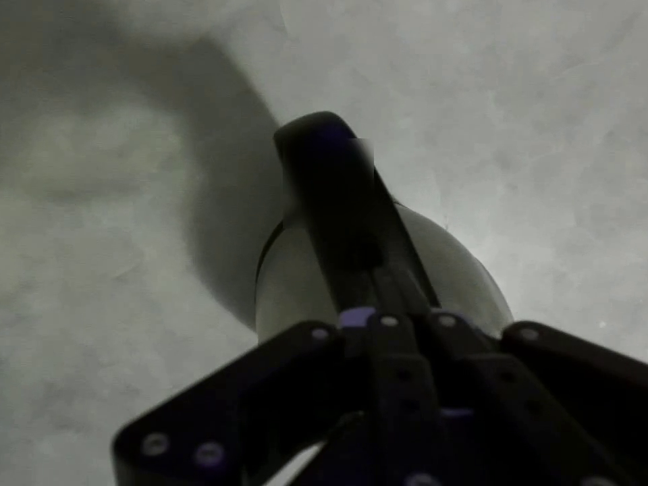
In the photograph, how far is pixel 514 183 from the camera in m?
0.43

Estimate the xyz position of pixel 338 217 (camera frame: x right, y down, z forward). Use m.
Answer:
(0.006, -0.010, 0.196)

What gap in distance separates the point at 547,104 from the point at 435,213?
0.419 ft

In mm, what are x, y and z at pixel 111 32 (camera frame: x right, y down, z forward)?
(-164, -162, 375)

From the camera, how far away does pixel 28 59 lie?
0.37 m

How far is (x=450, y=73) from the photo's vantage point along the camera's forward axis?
1.344ft

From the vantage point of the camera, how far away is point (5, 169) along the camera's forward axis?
1.265 feet

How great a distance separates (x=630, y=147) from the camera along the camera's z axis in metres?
0.44

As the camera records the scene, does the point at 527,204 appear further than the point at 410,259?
Yes

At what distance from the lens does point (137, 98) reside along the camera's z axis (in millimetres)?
387

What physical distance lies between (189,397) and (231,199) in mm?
326

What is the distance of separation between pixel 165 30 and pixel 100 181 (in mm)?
130

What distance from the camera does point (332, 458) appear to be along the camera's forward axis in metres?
0.09

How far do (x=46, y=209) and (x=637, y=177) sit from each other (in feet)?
1.65

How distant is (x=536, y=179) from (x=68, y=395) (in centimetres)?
45.0

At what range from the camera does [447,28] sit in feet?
1.32

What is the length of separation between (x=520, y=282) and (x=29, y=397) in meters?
0.45

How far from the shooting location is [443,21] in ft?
1.32

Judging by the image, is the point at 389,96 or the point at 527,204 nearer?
the point at 389,96

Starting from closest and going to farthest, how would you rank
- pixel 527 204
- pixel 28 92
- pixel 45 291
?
pixel 28 92 < pixel 45 291 < pixel 527 204

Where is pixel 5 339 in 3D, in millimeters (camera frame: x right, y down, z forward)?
(-272, 82, 411)

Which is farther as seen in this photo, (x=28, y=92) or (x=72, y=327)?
(x=72, y=327)

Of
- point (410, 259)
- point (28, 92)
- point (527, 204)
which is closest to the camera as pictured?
point (410, 259)
